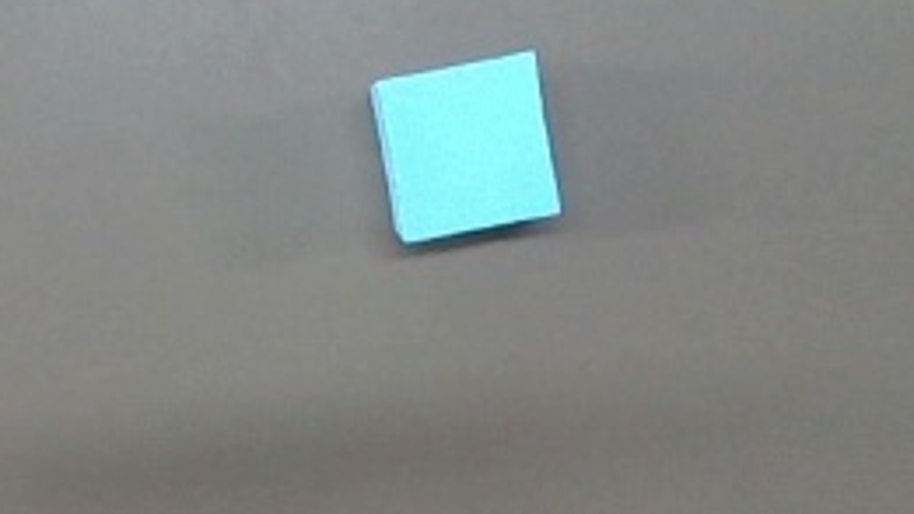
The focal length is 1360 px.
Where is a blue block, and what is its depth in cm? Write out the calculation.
Position in the image: (460, 127)
Edges: (452, 68), (480, 230)
Apparent size = sqrt((480 - 452)^2 + (230 - 68)^2) = 164 px
Physical size: about 6.4 cm
Depth = focal length * physical size / apparent size = 1360 * 6.4 / 164 = 53.1 cm
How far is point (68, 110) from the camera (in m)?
0.55
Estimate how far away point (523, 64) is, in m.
0.52
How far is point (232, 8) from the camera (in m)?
0.55
